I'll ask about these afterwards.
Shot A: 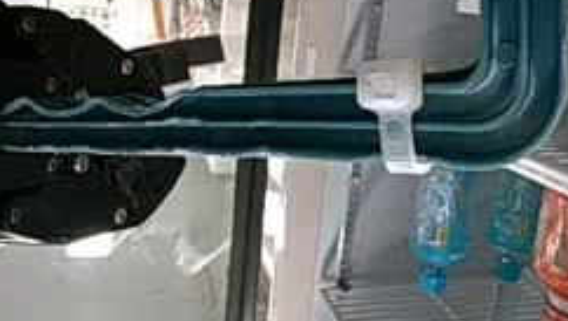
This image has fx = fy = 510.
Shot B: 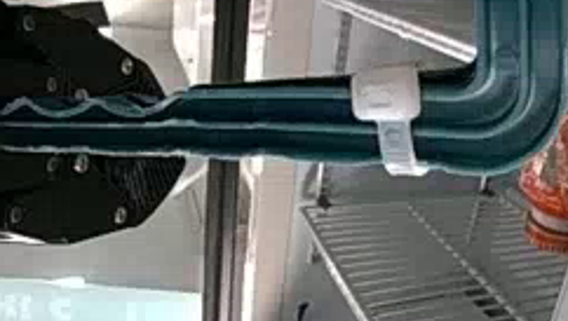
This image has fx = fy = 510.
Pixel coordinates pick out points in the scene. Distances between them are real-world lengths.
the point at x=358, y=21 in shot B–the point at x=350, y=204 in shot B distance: 25.4 cm
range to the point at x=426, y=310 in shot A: 67.3 cm
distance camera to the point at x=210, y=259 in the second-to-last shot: 72.5 cm
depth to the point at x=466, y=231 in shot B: 67.2 cm
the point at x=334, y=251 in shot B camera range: 61.0 cm
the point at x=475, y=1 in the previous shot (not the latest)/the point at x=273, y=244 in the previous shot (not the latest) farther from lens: the point at x=273, y=244 in the previous shot (not the latest)
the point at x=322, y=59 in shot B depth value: 62.1 cm
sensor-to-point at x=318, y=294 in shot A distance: 69.6 cm
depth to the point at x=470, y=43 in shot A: 65.6 cm
